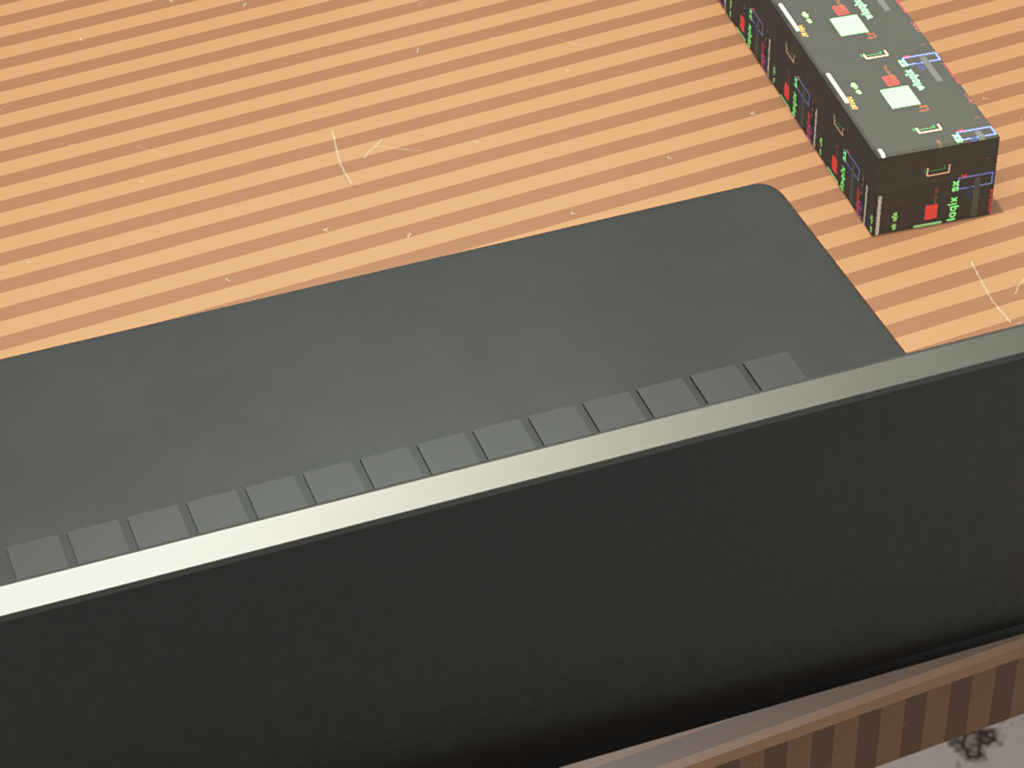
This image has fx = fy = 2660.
The estimated depth of the laptop at [512, 552] from the camera is 59 cm.
The camera is separated from pixel [706, 135] by 101 cm.
Pixel [291, 38] appears at a camera distance of 106 cm.
The z-distance from the camera to pixel [728, 70] is 104 cm.
The estimated depth of pixel [963, 62] from the camera is 104 cm.
Pixel [349, 453] is more remote from the camera than pixel [476, 511] by 29 cm.
Pixel [585, 297] is at a depth of 91 cm.
A string stretched from the laptop at [512, 552] to pixel [706, 135] would measure 44 cm.
